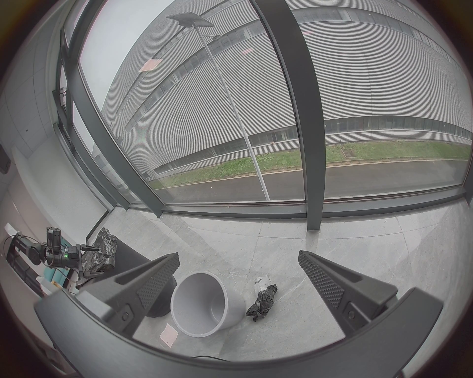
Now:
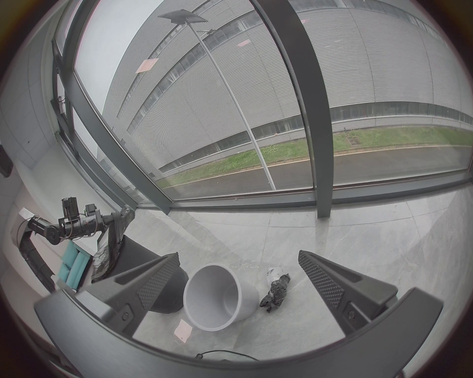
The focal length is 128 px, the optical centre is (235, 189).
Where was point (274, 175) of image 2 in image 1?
[268, 183]
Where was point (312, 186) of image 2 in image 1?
[304, 198]
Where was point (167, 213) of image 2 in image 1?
[159, 216]
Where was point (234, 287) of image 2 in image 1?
[221, 296]
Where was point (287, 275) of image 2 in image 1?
[274, 286]
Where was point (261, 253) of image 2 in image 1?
[250, 262]
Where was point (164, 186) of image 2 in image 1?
[157, 187]
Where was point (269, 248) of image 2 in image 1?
[259, 258]
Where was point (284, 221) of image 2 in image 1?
[274, 232]
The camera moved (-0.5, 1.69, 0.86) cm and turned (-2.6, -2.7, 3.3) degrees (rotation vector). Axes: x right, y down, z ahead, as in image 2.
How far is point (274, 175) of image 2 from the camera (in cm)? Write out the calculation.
In image 1: (268, 183)
Lens distortion: small
With the camera's turn undone = (268, 183) rotated by (2.6, 2.7, -3.3) degrees = (274, 175)
Disparity in x = 274 − 274 = 0 px, too small to triangulate
Estimated depth ≈ 65.3 cm
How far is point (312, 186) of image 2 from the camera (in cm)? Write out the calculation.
In image 1: (304, 198)
Lens distortion: too large to triangulate
Estimated depth ≈ 61.4 cm
